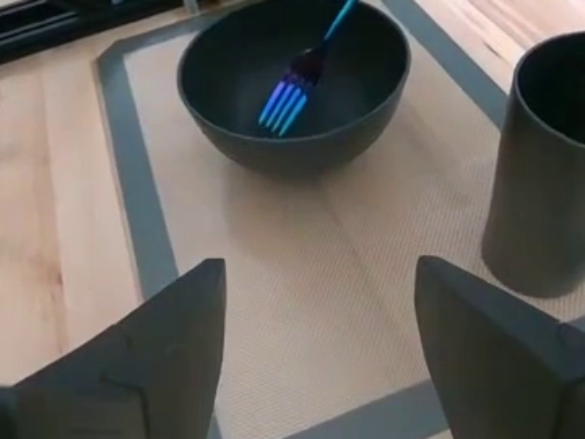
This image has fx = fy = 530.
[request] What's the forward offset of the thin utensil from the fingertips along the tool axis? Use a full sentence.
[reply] The forward distance from the fingertips along the approach axis to the thin utensil is 28.6 centimetres.
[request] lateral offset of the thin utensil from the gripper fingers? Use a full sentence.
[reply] In the left-right direction, the thin utensil is displaced from the claw by 0.3 centimetres to the left.
